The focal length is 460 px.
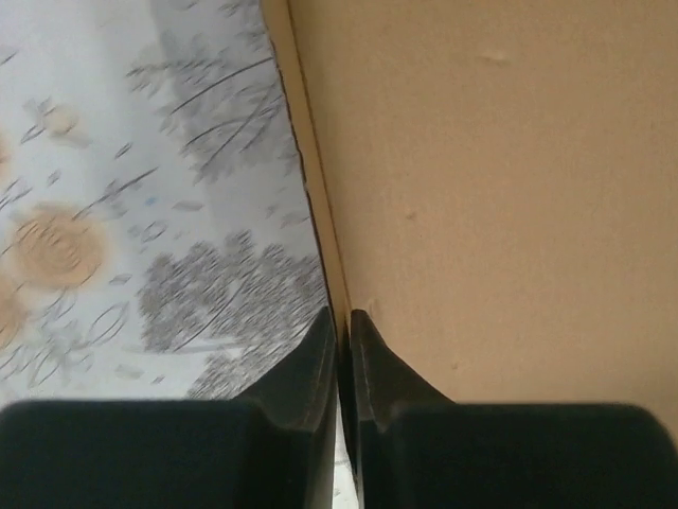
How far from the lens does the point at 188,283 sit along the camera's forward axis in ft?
0.540

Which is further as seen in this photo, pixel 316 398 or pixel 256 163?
pixel 256 163

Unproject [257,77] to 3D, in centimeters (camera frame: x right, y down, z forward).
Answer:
(-2.6, -5.6, 14.6)

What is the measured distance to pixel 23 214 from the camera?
154 mm

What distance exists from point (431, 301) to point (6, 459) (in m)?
0.153

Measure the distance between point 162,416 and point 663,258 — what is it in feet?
0.661

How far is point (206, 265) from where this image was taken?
0.535 feet

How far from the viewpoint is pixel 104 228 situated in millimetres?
157

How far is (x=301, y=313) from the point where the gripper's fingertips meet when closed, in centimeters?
2.8

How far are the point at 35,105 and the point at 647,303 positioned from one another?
234mm

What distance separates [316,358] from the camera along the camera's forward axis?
0.099 metres

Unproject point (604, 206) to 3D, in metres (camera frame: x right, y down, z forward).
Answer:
(0.100, -0.018, 0.167)

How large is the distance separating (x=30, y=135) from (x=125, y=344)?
0.077m

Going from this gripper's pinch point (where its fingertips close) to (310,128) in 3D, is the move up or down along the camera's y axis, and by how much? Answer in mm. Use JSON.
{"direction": "up", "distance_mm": 62}

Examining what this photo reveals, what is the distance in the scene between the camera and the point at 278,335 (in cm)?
17.3

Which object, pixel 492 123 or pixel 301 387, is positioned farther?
pixel 492 123

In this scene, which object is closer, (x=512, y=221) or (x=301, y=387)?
(x=301, y=387)

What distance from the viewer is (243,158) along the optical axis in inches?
6.02

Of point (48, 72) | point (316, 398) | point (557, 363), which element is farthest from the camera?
point (557, 363)

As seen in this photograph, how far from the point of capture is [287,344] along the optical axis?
174mm

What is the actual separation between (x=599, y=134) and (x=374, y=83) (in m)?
0.083

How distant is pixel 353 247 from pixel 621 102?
0.352 feet

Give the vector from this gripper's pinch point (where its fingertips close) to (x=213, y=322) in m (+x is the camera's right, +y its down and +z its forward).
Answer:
(-0.049, 0.005, 0.021)

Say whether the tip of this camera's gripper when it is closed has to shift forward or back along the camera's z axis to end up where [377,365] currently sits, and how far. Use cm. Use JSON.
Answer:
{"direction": "back", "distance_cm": 5.4}

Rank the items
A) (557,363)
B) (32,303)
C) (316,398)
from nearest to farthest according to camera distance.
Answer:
(316,398) → (32,303) → (557,363)

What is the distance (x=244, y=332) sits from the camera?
17.2 cm

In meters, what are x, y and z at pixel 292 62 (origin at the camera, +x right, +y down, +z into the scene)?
(-0.015, -0.061, 0.145)
